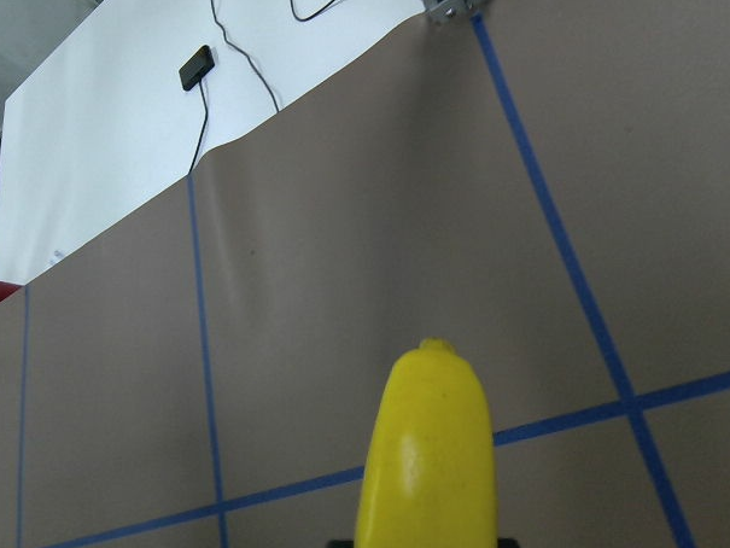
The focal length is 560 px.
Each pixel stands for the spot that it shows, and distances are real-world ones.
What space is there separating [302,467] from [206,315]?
22.4cm

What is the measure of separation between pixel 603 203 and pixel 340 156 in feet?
0.888

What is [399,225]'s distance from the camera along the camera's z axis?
1.680ft

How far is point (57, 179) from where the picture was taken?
47.82 inches

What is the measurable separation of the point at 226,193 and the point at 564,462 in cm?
47.9

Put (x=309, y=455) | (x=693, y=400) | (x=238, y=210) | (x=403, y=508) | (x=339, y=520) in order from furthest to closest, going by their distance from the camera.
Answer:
(x=238, y=210) → (x=309, y=455) → (x=339, y=520) → (x=693, y=400) → (x=403, y=508)

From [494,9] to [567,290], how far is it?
266mm

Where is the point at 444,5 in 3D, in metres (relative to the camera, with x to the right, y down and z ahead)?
(0.075, -0.254, 0.521)

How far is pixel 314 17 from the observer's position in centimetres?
80.8

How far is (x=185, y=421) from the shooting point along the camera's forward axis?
644 millimetres

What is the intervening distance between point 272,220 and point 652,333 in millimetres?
398

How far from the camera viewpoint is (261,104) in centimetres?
84.2

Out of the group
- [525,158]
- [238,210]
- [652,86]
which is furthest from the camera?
[238,210]

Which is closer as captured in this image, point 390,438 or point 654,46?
point 390,438

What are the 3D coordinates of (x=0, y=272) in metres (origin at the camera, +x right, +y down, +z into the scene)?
(-0.851, -0.004, 1.309)

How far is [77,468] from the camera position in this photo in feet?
2.496

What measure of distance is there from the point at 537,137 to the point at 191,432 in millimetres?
481

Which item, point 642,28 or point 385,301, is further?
point 385,301

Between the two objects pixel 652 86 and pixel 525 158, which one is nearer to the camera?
pixel 652 86

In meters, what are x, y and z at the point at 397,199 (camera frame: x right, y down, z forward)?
(0.030, -0.069, 0.519)

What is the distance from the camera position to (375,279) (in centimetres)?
51.8

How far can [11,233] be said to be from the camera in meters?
1.312

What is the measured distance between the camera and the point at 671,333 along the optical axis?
364 mm
